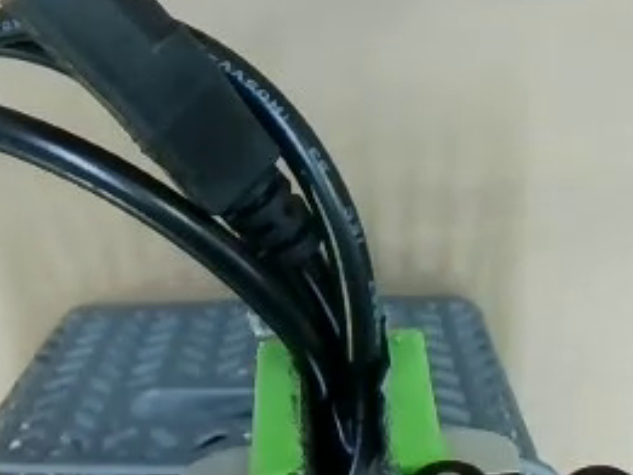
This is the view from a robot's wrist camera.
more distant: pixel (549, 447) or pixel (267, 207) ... Pixel (549, 447)
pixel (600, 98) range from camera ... 0.350m
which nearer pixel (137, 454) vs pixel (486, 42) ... Pixel (137, 454)
